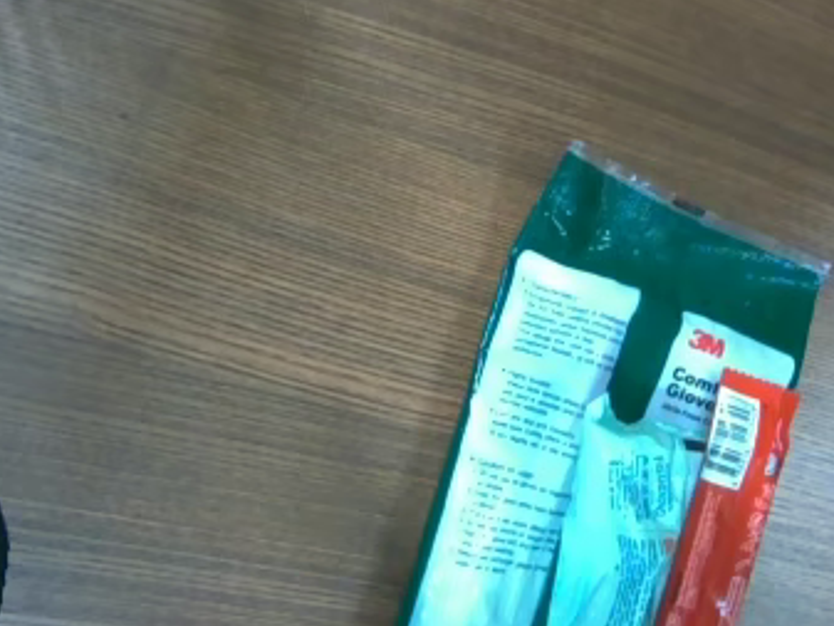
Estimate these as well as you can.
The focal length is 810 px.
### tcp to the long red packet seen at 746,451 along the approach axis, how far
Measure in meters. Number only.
0.177

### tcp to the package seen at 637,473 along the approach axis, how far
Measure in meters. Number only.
0.154

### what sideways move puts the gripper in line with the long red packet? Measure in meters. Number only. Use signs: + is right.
0.113

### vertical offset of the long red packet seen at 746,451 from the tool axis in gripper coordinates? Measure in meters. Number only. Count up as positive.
-0.146

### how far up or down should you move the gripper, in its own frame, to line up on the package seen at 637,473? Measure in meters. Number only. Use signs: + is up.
-0.136

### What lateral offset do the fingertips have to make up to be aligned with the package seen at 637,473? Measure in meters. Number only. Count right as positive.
0.065

